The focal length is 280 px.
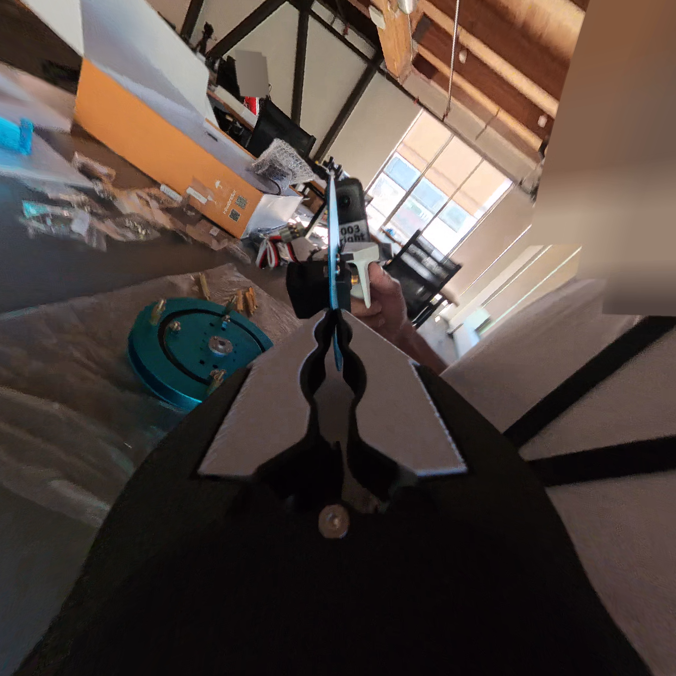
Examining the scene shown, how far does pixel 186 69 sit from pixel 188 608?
94.1cm

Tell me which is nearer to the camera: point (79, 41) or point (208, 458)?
point (208, 458)

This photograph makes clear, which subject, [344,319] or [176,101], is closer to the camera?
[344,319]

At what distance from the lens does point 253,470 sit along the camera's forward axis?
0.064 m

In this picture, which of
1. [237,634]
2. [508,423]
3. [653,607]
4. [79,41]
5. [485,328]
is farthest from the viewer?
[485,328]

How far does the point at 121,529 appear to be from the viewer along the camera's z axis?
0.177 feet

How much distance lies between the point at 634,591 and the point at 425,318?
2558mm

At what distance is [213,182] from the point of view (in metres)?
0.445

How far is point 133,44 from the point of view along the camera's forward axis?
2.068ft

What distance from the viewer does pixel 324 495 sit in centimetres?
22.2

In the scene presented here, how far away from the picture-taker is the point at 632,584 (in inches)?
4.95

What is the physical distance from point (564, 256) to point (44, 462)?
522.8 cm

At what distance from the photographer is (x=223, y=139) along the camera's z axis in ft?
2.296

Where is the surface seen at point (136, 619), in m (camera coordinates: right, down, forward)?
(-0.029, 0.040, 0.041)

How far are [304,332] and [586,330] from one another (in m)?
0.221

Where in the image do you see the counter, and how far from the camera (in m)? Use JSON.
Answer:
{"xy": [47, 263], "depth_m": 0.222}

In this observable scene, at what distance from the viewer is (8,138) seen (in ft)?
0.902

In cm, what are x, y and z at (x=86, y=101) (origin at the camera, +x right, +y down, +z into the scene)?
(-36.4, -34.3, 41.0)
